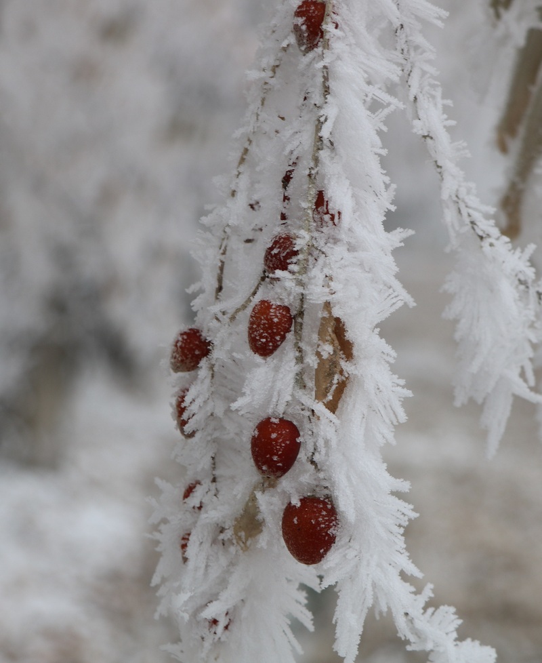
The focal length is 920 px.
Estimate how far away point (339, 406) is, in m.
0.161
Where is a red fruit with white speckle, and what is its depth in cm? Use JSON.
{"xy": [309, 529], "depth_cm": 15.4}
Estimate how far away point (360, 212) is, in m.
0.164
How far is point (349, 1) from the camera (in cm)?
17.2
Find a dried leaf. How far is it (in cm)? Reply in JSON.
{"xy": [330, 360], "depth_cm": 15.9}
